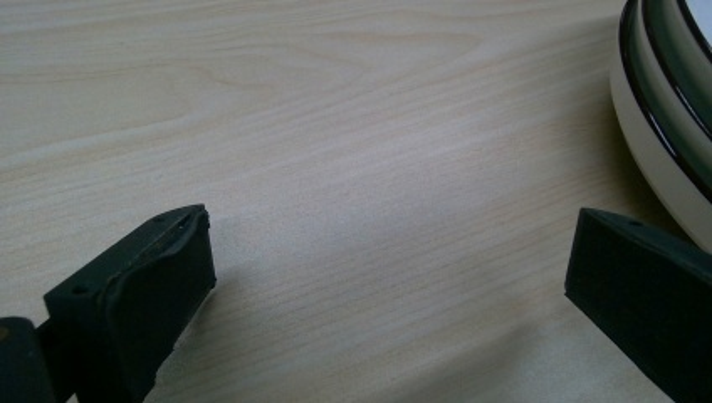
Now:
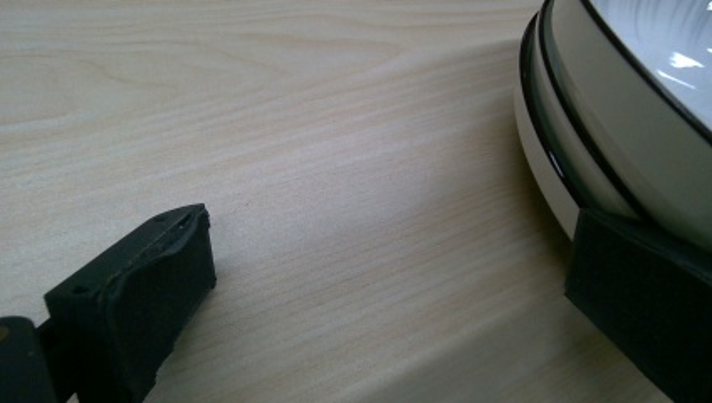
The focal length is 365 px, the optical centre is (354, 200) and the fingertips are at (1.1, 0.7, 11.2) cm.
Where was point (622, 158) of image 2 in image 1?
out of view
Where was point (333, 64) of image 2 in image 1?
[415, 58]
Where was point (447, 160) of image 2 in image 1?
[536, 148]
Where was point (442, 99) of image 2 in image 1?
[527, 88]
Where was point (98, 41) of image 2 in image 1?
[203, 48]
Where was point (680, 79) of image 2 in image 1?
out of view
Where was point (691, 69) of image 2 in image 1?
out of view
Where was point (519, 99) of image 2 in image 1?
[619, 80]
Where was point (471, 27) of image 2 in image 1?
[551, 12]
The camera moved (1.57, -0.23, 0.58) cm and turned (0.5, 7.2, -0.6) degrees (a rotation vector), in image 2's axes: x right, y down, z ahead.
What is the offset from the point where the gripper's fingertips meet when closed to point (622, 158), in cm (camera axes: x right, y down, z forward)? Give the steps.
Same point in image 1: out of view, so can't triangulate
Depth ~ 8.5 cm
Right of the camera = (x - centre x) * depth / focal length = (622 - 354) * 8.5 / 365 = 6.2 cm
Down from the camera = (y - centre y) * depth / focal length = (158 - 200) * 8.5 / 365 = -1.0 cm
From the fingertips = (right, down, depth) - fingertips = (6.2, -1.0, 8.5) - (1.1, 0.7, 11.2) = (5.1, -1.7, -2.7) cm
Would the fingertips close on that exact spot? no
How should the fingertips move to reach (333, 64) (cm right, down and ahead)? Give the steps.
Same point in image 1: (415, 58)
Lens distortion: small
With the camera's turn undone = (415, 58) rotated by (-0.5, -7.2, 0.6) degrees = (370, 64)
Disparity in x = 370 - 333 = 37 px
Pixels from centre = 370 - 354 = 16 px
Depth = (focal length * move right - pixels from centre * move ahead) / disparity = (365 * 1.57 - 16 * 0.58) / 37 = (573.05 - 9.28) / 37 = 563.77 / 37 = 15.2 cm
Right of the camera = (x - centre x) * depth / focal length = (333 - 354) * 15.2 / 365 = -0.9 cm
Down from the camera = (y - centre y) * depth / focal length = (64 - 200) * 15.2 / 365 = -5.7 cm
From the fingertips = (right, down, depth) - fingertips = (-0.9, -5.7, 15.2) - (1.1, 0.7, 11.2) = (-2.0, -6.4, 4.0) cm
Would the fingertips close on that exact spot? no
